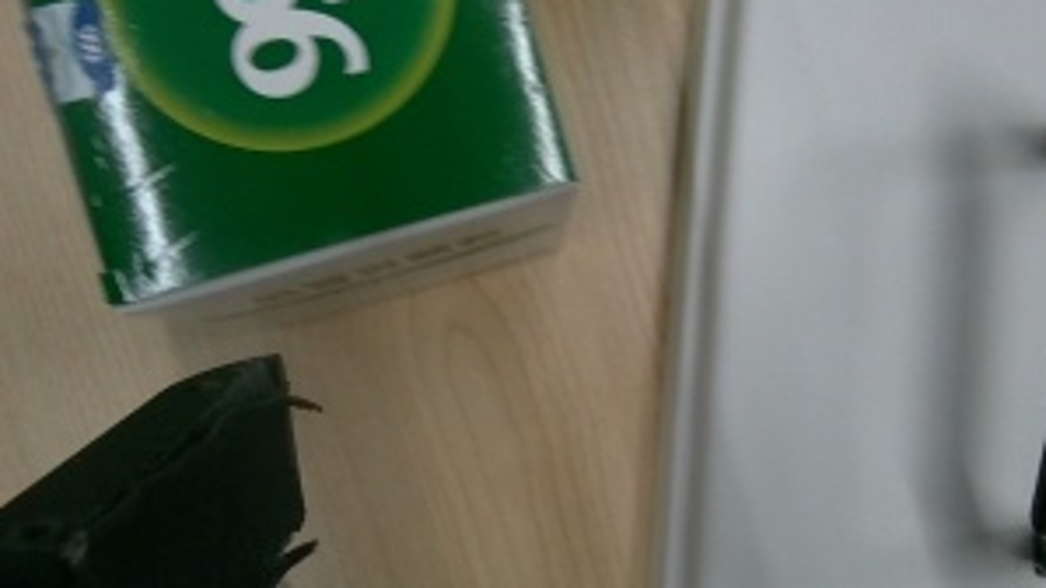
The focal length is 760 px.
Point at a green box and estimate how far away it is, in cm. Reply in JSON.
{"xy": [292, 68], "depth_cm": 11.8}
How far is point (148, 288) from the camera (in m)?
0.115
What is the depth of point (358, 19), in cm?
11.9
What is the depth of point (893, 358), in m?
0.205
